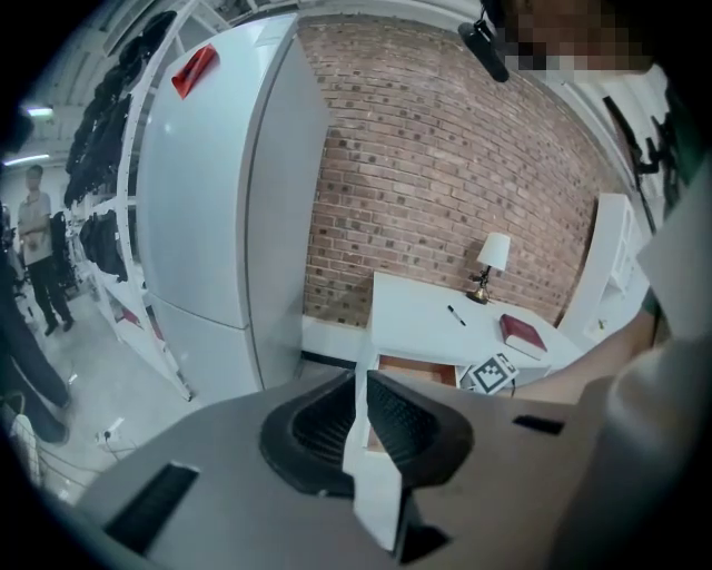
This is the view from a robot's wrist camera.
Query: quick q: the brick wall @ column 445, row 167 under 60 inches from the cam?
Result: yes
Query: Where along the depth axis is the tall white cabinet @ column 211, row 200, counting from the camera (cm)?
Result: 26.8 centimetres
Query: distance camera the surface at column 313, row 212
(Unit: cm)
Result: 84.9 centimetres
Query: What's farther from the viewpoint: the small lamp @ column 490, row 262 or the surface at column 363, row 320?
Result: the surface at column 363, row 320
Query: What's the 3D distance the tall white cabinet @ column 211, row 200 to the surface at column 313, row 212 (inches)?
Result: 24.6 inches
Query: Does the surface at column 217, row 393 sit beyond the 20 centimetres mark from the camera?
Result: yes
